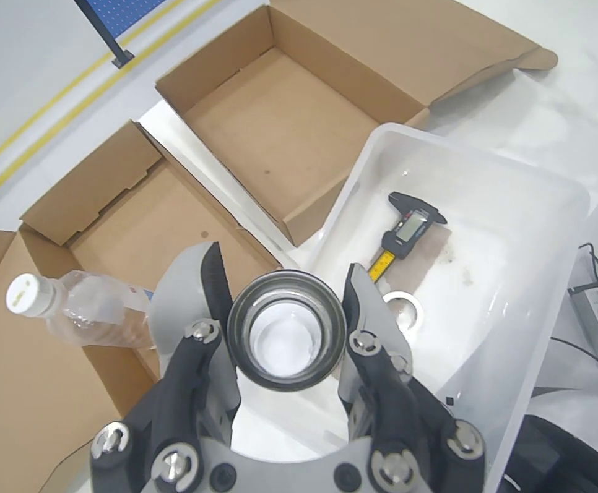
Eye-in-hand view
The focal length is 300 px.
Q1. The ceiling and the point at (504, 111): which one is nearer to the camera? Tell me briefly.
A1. I can't tell, because I don't see any ceiling.

Q2. Does this frame include the digital caliper? (yes/no)
A2. Yes

